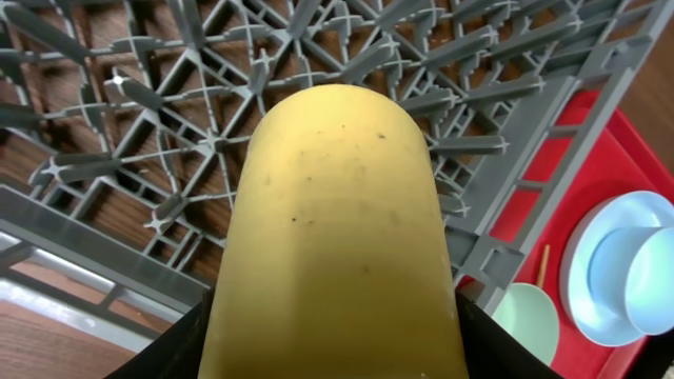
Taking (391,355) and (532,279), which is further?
(532,279)

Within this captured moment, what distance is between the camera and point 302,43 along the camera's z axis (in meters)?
0.264

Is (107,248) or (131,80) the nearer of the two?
(131,80)

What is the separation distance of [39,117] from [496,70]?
1.176 feet

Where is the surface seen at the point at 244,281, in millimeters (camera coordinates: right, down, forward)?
(-20, 20, 75)

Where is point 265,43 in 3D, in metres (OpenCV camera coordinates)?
(-0.056, -0.114, 0.263)

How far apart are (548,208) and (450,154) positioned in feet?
0.279

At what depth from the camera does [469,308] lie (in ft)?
0.299

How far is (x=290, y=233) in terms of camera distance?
7.6 centimetres

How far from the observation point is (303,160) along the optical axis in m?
0.088

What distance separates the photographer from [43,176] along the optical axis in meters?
0.220

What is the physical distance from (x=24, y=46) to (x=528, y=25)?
399 mm

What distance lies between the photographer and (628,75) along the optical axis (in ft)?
0.813

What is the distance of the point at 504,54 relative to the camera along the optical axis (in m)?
0.306

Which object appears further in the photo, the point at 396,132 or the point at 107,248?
the point at 107,248

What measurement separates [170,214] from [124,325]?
71mm

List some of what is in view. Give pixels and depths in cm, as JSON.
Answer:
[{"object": "yellow cup", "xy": [336, 220], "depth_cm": 7.7}]

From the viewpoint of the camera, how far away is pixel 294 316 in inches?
2.62
